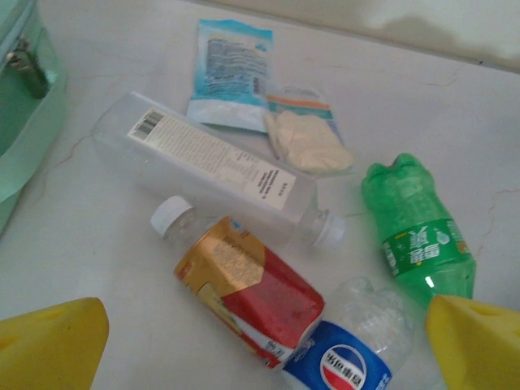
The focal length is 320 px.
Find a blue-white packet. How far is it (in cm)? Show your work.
Pixel: (232, 73)
Edges: (195, 69), (269, 78)
Apparent size = √((269 - 195)² + (78 - 69)²) = 75 px
Real size ≈ 8.2 cm
Distance = focal length · real size / apparent size = 320 · 8.2 / 75 = 35.0 cm
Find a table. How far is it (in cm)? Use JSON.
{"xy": [106, 244], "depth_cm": 24.6}
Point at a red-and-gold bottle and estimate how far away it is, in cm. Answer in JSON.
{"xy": [248, 293], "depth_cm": 19.5}
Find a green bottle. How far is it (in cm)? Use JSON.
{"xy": [419, 235], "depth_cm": 24.4}
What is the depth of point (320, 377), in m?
0.190
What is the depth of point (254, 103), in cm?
32.7
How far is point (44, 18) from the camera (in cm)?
34.6
